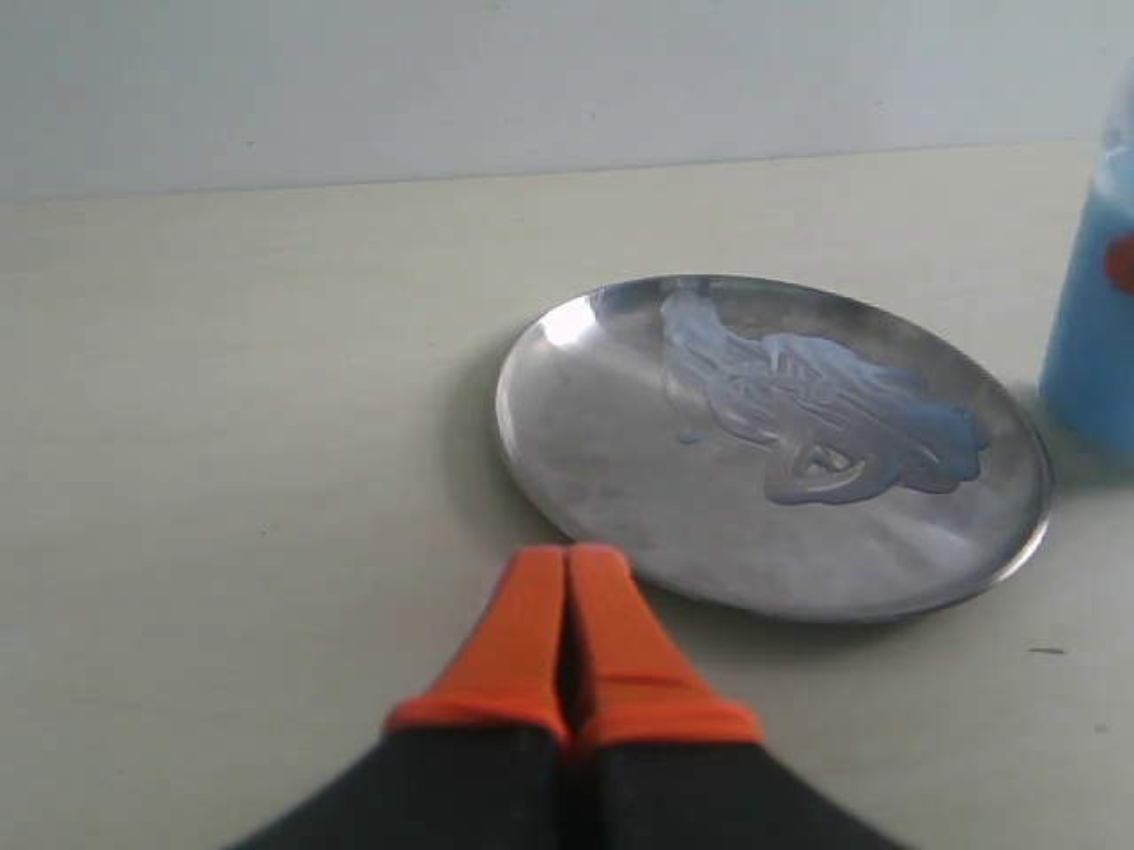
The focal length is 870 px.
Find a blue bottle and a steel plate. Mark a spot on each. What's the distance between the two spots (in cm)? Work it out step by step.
Blue bottle: pixel (1097, 301), depth ≈ 38.4 cm
Steel plate: pixel (603, 461), depth ≈ 39.3 cm
Gap across the image ≈ 22.6 cm
Depth gap = 39.3 - 38.4 = 0.9 cm
Straight-line distance = √(gap across the image² + depth gap²) = √(22.6² + 0.9²) = 22.6 cm
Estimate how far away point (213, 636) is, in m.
0.313
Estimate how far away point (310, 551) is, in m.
0.347
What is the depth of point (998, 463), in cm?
38.8
